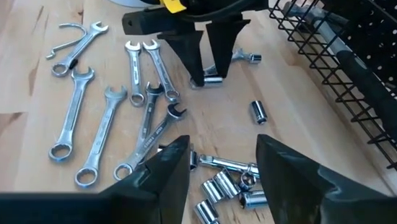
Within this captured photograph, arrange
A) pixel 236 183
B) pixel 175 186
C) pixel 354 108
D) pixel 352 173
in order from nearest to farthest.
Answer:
1. pixel 175 186
2. pixel 236 183
3. pixel 352 173
4. pixel 354 108

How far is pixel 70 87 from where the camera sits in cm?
26.1

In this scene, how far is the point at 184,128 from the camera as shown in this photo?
261 millimetres

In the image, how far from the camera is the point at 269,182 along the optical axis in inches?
3.77

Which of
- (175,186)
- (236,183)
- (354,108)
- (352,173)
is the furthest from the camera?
(354,108)

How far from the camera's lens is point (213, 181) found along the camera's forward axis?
22.0cm

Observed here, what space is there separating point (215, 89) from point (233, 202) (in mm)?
143

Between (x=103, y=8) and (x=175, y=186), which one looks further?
(x=103, y=8)

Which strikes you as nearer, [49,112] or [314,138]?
[49,112]

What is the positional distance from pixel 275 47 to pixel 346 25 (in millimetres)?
132

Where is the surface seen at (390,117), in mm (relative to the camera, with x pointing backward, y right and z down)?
(-244, 206, 6)

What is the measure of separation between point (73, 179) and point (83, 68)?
137 millimetres

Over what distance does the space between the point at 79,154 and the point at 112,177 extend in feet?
0.130

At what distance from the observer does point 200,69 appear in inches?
10.88

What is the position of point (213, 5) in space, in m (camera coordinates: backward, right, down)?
(-0.231, 0.015, -0.107)

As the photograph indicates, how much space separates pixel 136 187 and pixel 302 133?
0.277m

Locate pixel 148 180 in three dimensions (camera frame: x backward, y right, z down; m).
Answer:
(-0.065, -0.014, 0.019)

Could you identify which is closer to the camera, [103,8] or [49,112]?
[49,112]

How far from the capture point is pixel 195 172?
23.3 centimetres

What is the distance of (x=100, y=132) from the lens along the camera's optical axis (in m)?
0.234

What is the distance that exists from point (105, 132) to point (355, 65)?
1.030ft

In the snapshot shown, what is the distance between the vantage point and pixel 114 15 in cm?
35.3

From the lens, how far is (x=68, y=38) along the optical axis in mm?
305
